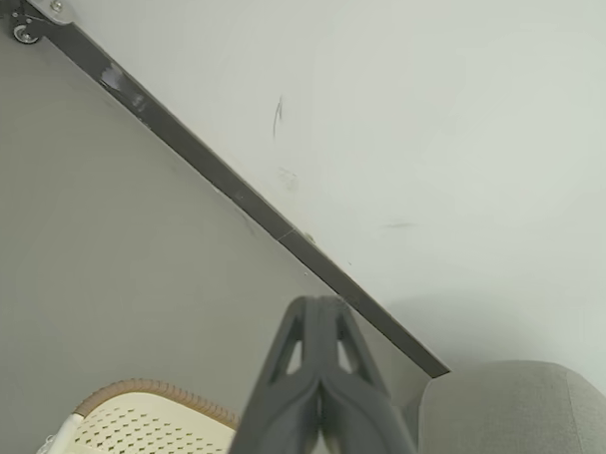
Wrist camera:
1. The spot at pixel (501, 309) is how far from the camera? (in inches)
35.7
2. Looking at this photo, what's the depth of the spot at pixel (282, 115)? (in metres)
0.788
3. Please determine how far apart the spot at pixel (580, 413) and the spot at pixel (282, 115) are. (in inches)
24.5
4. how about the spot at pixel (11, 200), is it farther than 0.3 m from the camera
yes
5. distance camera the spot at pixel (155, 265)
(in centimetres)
70.9
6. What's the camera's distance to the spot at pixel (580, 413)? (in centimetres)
62.6
